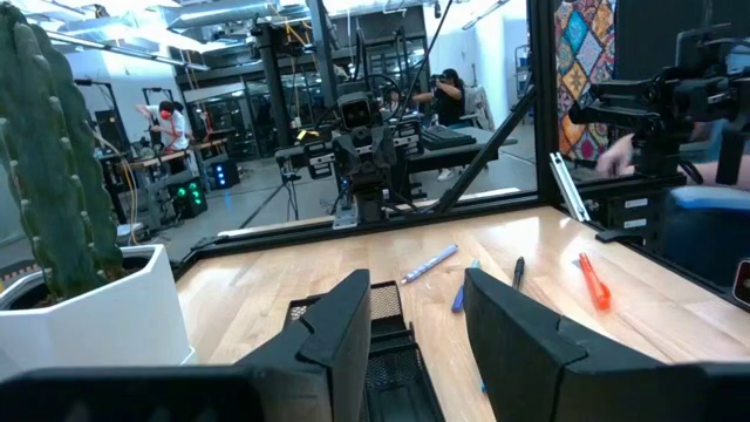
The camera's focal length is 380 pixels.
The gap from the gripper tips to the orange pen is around 413 millimetres.
